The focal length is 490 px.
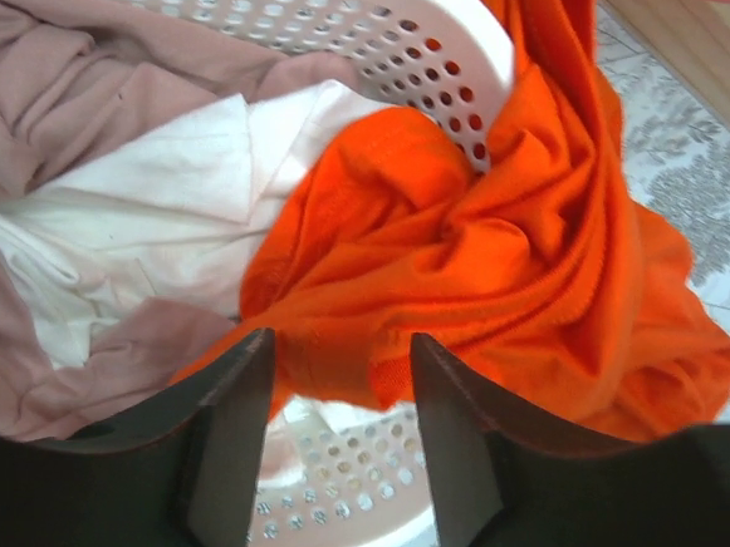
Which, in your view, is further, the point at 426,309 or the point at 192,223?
the point at 192,223

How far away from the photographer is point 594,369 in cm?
18.3

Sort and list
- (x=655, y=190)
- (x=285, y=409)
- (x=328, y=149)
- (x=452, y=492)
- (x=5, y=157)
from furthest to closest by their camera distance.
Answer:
1. (x=655, y=190)
2. (x=285, y=409)
3. (x=328, y=149)
4. (x=5, y=157)
5. (x=452, y=492)

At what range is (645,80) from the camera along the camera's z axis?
0.313m

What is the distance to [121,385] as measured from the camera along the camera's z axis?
0.206 metres

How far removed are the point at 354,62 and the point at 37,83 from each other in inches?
4.76

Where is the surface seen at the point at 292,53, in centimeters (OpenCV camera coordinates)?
(-3.1, -9.3, 20.8)

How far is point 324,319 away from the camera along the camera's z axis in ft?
0.533

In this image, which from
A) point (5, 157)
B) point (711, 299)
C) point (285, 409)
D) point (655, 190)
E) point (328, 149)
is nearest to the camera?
point (5, 157)

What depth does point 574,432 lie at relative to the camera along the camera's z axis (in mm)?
75

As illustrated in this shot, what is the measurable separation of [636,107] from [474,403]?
301 mm

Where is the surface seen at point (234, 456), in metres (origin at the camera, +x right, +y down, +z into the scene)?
(-0.026, 0.037, 0.096)

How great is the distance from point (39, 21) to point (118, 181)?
5.6 centimetres

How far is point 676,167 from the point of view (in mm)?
344

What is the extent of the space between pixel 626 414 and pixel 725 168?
0.697 ft

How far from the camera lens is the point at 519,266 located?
170mm

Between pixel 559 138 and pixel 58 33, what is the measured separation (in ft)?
0.567

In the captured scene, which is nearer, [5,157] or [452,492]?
[452,492]

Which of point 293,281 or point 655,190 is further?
point 655,190

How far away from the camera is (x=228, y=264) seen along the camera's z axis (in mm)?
212

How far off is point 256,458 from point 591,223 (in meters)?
0.133

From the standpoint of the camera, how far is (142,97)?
0.576ft

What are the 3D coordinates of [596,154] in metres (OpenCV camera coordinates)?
(0.080, -0.041, 0.173)
